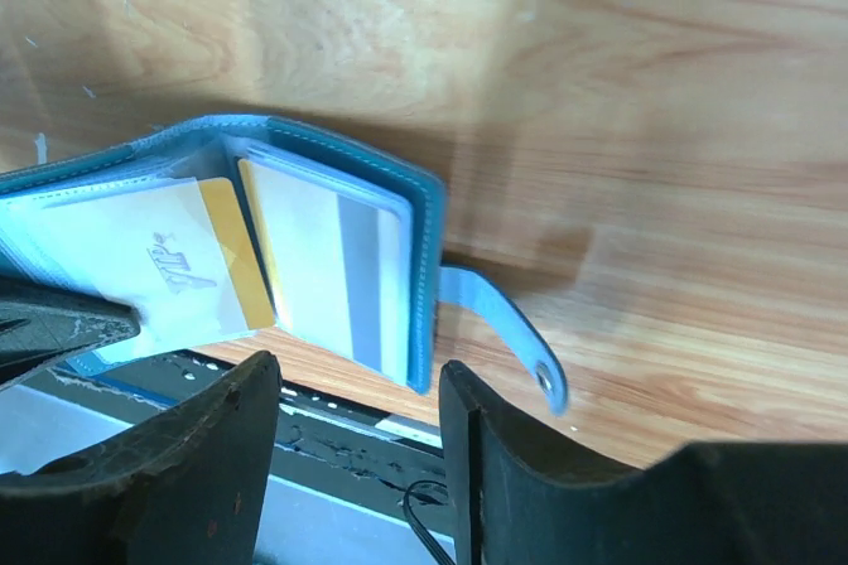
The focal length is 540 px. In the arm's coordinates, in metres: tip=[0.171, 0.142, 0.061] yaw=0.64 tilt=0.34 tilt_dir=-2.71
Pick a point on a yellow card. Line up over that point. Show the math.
Yellow card: at (235, 259)
Where the gripper would land: (391, 291)
Error right in the image ≈ -0.056 m
Error up in the image ≈ -0.003 m
Image right, in the arm's axes = (cos(yaw), sin(yaw)) = (cos(0.64), sin(0.64)) = (0.802, 0.597)
Image up, in the arm's axes = (-sin(yaw), cos(yaw)) = (-0.597, 0.802)
Move = error right × image right + error up × image up = -0.056 × (0.802, 0.597) + (-0.003) × (-0.597, 0.802) = (-0.043, -0.036) m
Target = tip + move = (0.171, 0.142) + (-0.043, -0.036) = (0.128, 0.106) m
Distance to move = √((-0.043)² + (-0.036)²) = 0.056 m
Lined up before moving (within 0.02 m)? 0.056 ≥ 0.02, so no
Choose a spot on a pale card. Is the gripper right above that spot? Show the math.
Pale card: at (333, 259)
Where the gripper would land: (391, 291)
Error right in the image ≈ -0.019 m
Error up in the image ≈ 0.007 m
Image right, in the arm's axes = (cos(yaw), sin(yaw)) = (cos(0.64), sin(0.64)) = (0.802, 0.597)
Image up, in the arm's axes = (-sin(yaw), cos(yaw)) = (-0.597, 0.802)
Move = error right × image right + error up × image up = -0.019 × (0.802, 0.597) + 0.007 × (-0.597, 0.802) = (-0.019, -0.006) m
Target = tip + move = (0.171, 0.142) + (-0.019, -0.006) = (0.152, 0.136) m
Distance to move = √((-0.019)² + (-0.006)²) = 0.01992 m
Lined up (within 0.02 m)? 0.01992 < 0.02, so yes
